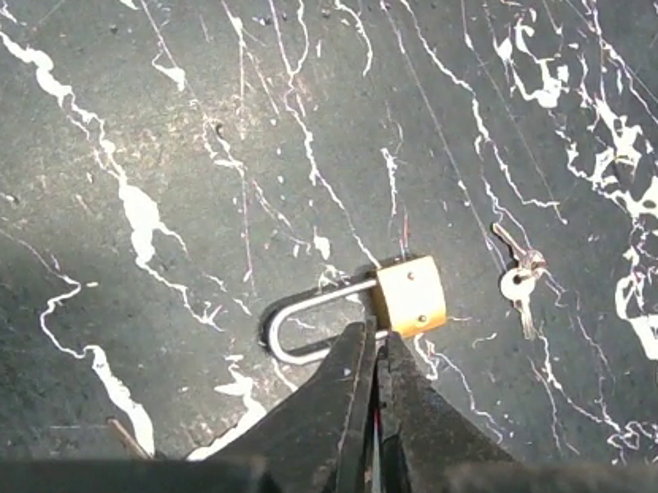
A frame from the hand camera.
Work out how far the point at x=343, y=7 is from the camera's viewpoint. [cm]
About 27.6 cm.
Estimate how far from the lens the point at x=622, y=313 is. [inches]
It's roughly 13.0 in from the lens.
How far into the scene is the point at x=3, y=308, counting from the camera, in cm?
23.1 cm from the camera.
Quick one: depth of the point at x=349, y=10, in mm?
Maybe 277 mm.
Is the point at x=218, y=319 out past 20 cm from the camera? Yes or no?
Yes.
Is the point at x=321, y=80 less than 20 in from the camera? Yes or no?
Yes.
